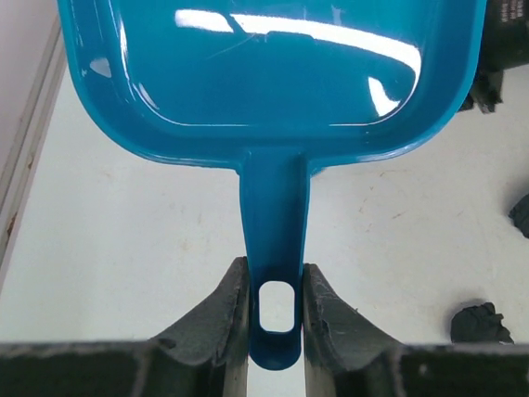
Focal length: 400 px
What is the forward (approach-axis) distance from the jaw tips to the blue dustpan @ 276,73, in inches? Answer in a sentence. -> In the gripper's forward direction, the gap from the tips to the blue dustpan @ 276,73 measures 1.4 in.
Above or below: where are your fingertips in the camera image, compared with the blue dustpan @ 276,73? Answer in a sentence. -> In the camera image, the fingertips are below the blue dustpan @ 276,73.
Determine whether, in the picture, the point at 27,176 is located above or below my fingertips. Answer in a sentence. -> In the picture, the point at 27,176 is above the fingertips.
